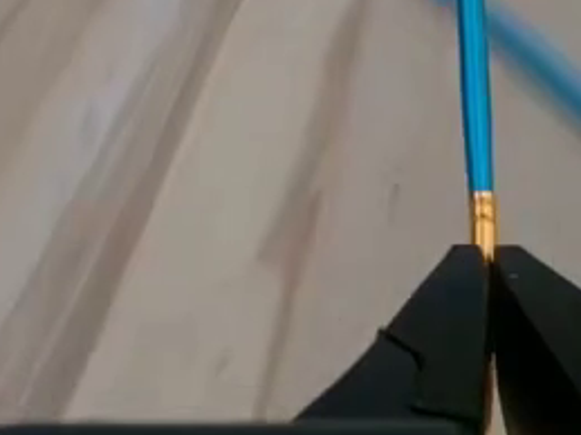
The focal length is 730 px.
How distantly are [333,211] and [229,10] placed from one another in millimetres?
92

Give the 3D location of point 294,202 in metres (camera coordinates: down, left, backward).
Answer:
(-0.004, -0.002, -0.215)

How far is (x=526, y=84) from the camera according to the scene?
243 millimetres

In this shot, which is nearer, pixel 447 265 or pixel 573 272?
pixel 447 265

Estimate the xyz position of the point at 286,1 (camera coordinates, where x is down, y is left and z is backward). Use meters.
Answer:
(-0.079, 0.001, -0.262)

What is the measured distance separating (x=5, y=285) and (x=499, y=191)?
13.8 cm

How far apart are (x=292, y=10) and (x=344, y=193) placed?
82 mm

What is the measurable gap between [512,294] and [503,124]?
6.27 inches

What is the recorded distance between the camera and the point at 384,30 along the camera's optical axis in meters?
0.26

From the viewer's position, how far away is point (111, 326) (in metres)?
0.19

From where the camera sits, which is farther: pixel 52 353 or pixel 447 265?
pixel 52 353

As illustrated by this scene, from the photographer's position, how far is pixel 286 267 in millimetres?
203

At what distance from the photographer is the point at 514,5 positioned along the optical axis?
265 millimetres

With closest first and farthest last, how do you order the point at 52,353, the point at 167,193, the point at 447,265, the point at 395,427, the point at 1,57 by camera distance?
the point at 395,427 < the point at 447,265 < the point at 52,353 < the point at 167,193 < the point at 1,57

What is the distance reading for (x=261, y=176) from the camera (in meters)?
0.22

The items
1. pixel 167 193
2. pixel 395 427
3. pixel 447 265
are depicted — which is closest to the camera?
pixel 395 427

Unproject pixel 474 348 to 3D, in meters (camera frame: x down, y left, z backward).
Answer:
(0.013, -0.018, -0.071)

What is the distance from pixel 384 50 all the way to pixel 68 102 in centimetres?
10.4

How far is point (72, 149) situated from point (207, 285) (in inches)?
2.42

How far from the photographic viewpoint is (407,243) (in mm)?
207

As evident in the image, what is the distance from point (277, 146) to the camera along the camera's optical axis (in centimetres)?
22.6

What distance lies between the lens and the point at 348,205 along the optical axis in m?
0.21

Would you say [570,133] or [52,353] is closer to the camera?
[52,353]
